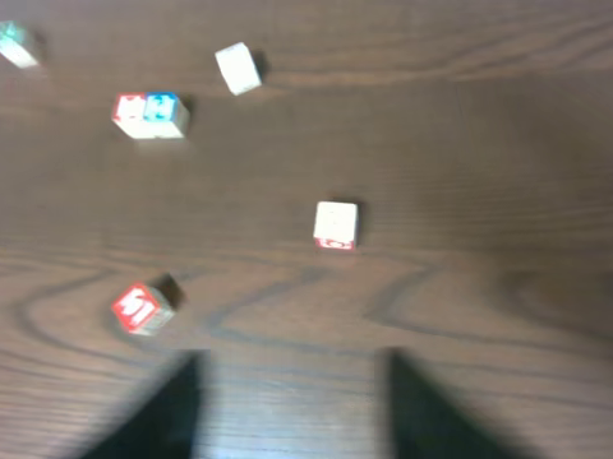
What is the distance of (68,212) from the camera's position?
40.1 centimetres

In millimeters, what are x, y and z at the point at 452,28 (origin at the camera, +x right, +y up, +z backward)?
(140, 194, -402)

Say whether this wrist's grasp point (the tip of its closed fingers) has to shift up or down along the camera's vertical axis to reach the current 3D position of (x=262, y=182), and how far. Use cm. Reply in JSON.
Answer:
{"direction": "up", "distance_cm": 7.7}

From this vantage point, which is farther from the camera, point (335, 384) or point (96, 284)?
point (96, 284)

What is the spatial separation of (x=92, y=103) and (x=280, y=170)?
0.23 m

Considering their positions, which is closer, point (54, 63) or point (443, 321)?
point (443, 321)

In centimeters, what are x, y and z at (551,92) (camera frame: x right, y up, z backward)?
(21.3, 11.9, -36.6)

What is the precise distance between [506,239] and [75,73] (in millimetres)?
476

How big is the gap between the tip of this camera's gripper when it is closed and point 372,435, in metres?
0.24

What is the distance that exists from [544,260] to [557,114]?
0.431 feet

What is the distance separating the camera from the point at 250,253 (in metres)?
0.36

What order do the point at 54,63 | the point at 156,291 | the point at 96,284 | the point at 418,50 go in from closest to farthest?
the point at 156,291
the point at 96,284
the point at 418,50
the point at 54,63

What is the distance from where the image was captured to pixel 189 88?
0.43m

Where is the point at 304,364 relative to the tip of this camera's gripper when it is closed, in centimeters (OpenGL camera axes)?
(0.3, -7.1, -23.0)

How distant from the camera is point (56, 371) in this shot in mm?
351

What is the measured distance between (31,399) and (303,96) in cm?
36.9

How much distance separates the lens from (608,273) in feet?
1.03

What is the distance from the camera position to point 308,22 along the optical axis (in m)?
0.43

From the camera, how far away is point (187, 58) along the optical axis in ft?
1.45

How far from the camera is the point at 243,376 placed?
0.33 metres

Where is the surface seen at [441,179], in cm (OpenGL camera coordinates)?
(11.4, 4.3, -35.6)

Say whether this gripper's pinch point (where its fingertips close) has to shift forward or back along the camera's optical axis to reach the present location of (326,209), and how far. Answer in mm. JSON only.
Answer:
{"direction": "forward", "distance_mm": 235}

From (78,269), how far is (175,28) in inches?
11.15

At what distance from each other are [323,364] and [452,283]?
11.8cm

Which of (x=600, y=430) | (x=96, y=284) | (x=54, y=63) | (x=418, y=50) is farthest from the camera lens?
(x=54, y=63)

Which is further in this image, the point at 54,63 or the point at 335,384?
the point at 54,63

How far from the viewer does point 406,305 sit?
1.075ft
